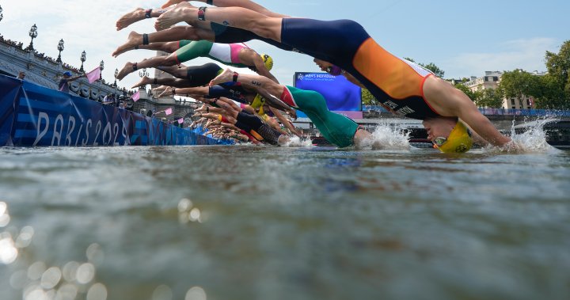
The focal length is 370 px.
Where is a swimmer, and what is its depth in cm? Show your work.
Pixel: (306, 105)
Edge pixels: (227, 69), (368, 140)
Size in pixels = √((368 - 227)² + (140 - 69)²) = 158 px
Physical size ≈ 123.3 cm
Depth = focal length · physical size / size in pixels = 370 · 123.3 / 158 = 288.7 cm
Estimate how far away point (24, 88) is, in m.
2.376
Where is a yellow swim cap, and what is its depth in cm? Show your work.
Pixel: (457, 140)
Edge pixels: (443, 152), (469, 130)
Size in pixels = √((469 - 443)² + (152 - 130)²) = 34 px
Physical size ≈ 20.0 cm
Depth = focal length · physical size / size in pixels = 370 · 20.0 / 34 = 217.6 cm
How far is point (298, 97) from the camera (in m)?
2.908
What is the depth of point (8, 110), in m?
2.272
